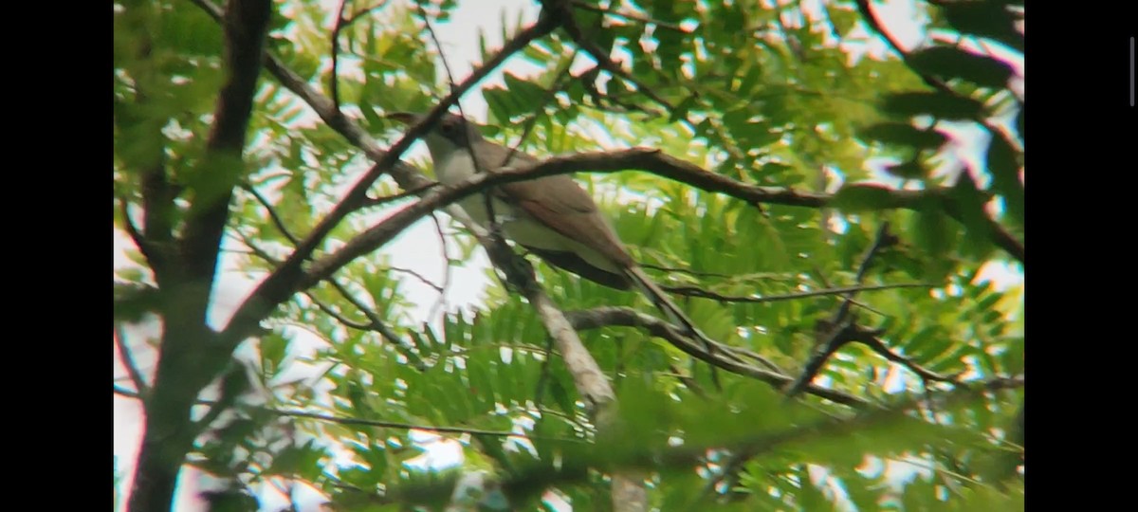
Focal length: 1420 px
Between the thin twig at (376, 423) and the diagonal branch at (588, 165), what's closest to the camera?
The thin twig.
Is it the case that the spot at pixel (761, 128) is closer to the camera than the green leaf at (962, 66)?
No.
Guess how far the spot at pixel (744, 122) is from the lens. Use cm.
Approximately 129.1cm.
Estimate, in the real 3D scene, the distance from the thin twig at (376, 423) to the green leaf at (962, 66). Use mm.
Approximately 441mm.
